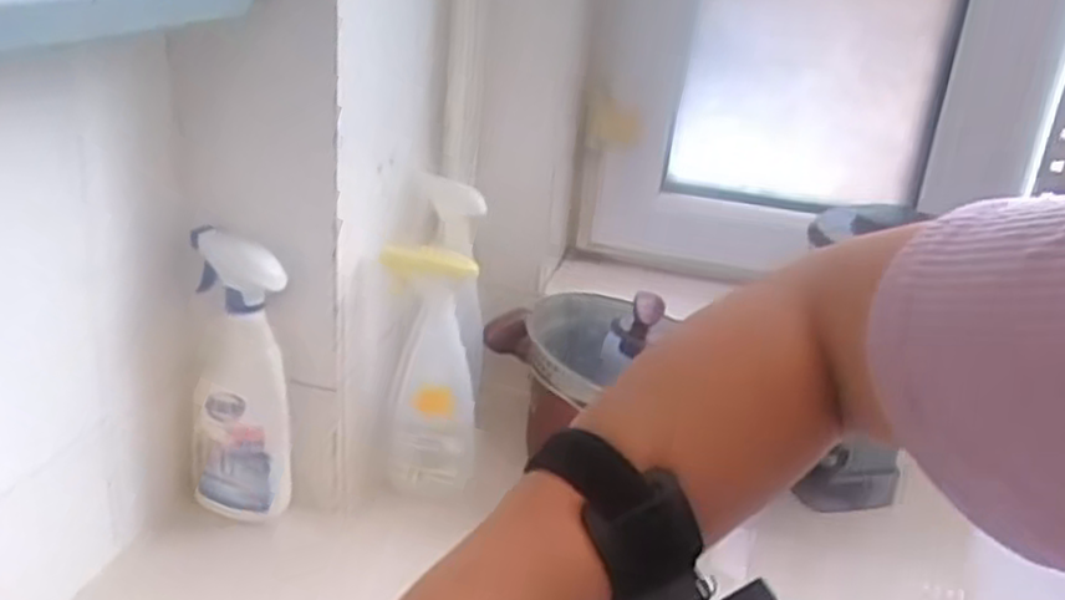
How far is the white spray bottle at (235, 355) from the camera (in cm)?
86.1
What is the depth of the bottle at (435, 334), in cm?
90.8
